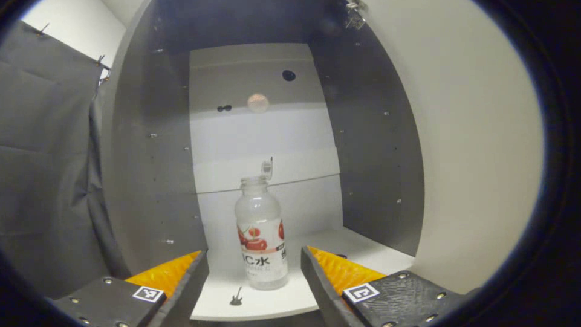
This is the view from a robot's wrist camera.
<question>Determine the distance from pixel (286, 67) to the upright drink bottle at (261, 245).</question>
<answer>50 centimetres</answer>
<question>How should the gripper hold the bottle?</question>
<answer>Gently around its sides, keeping it upright.</answer>
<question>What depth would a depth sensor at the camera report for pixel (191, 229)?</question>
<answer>33 centimetres</answer>
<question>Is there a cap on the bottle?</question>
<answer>No, the bottle's mouth is open.</answer>
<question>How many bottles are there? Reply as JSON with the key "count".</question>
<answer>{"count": 1}</answer>
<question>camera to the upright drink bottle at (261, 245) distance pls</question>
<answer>24 centimetres</answer>
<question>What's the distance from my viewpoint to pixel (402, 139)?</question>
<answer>28 centimetres</answer>
